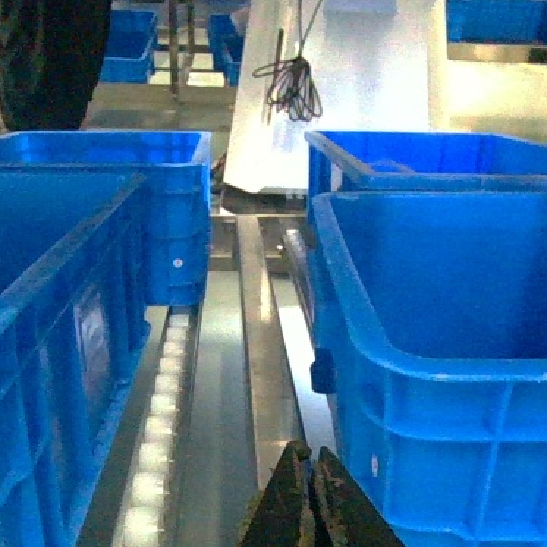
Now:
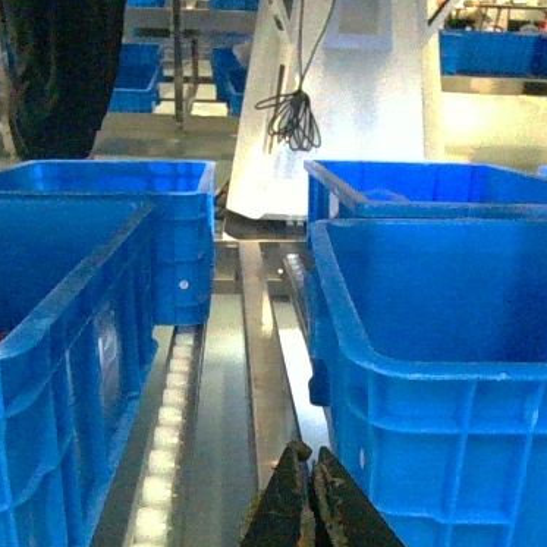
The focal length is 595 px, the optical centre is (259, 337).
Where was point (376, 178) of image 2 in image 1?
[380, 148]
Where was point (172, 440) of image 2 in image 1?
[164, 432]
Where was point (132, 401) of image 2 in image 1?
[122, 389]
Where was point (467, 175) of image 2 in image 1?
[475, 145]
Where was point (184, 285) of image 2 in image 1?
[178, 263]
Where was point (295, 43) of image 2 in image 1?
[295, 6]
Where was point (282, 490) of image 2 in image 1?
on the gripper
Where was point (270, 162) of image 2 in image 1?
[269, 133]
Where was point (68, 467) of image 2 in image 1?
[43, 471]
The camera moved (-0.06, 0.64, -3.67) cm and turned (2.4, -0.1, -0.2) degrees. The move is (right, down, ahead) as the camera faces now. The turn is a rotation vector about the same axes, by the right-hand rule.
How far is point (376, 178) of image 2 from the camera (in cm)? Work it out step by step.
Same point in image 1: (380, 148)
Lens distortion: small
Without the rotation = (380, 148) rotated by (-2.4, 0.1, 0.2) degrees = (380, 175)
Parallax in x = 380 - 376 = 4 px, too small to triangulate
Depth by eye ~ 104.2 cm
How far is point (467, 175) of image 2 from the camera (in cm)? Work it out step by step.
Same point in image 1: (475, 145)
Lens distortion: small
Without the rotation = (475, 145) rotated by (-2.4, 0.1, 0.2) degrees = (474, 173)
Parallax in x = 474 - 467 = 7 px, too small to triangulate
Depth by eye ~ 103.8 cm
